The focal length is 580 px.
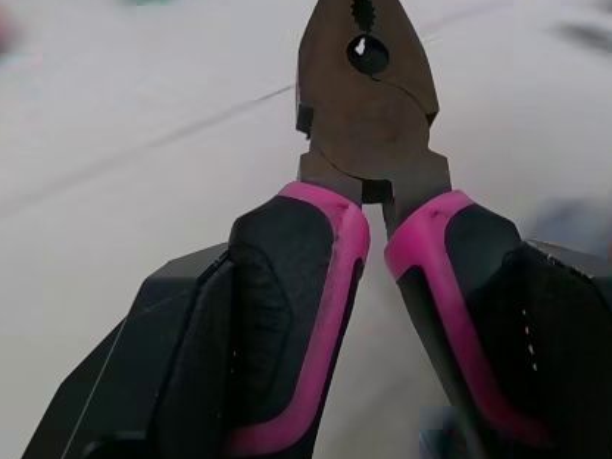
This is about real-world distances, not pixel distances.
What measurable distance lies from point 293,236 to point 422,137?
37 millimetres

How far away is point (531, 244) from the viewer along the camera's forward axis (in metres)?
0.09

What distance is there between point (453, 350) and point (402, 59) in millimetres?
66

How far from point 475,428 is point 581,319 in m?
0.02

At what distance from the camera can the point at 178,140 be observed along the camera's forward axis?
27.9cm

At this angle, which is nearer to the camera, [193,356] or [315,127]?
[193,356]

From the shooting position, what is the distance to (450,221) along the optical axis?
0.305ft

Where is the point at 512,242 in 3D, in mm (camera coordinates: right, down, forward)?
(33, 2, 92)

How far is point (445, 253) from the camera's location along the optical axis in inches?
3.50

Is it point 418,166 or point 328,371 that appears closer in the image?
point 328,371

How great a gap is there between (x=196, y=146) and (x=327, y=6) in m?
0.16

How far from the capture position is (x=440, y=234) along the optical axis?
91mm

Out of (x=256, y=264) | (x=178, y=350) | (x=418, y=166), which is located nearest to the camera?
(x=178, y=350)

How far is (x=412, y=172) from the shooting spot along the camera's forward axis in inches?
4.15

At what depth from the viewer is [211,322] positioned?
7.3 centimetres

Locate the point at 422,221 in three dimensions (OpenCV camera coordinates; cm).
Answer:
(1.9, -0.1, 9.3)

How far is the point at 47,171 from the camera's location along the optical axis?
0.26 meters

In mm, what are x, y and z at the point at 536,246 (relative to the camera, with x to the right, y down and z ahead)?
(36, 3, 89)

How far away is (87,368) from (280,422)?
2.4 centimetres

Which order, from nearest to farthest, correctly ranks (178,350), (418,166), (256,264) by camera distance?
(178,350)
(256,264)
(418,166)

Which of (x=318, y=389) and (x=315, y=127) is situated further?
(x=315, y=127)

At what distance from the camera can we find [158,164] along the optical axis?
0.27 m

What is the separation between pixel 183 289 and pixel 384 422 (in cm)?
11.1
